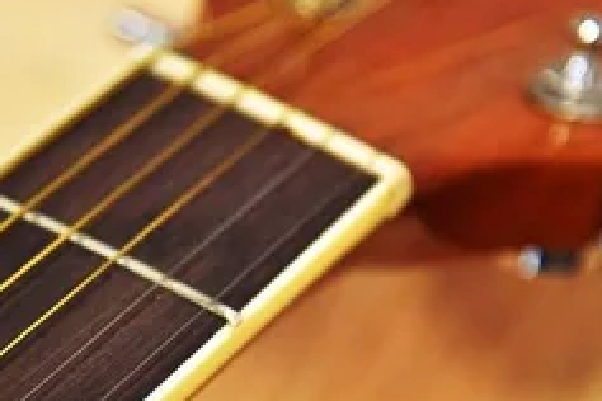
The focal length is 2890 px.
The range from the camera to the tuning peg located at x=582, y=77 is 19.0 in.
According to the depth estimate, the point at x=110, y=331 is 16.8 in from the camera.
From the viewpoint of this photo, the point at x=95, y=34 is 23.3 in away.
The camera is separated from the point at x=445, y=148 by 18.6 in.
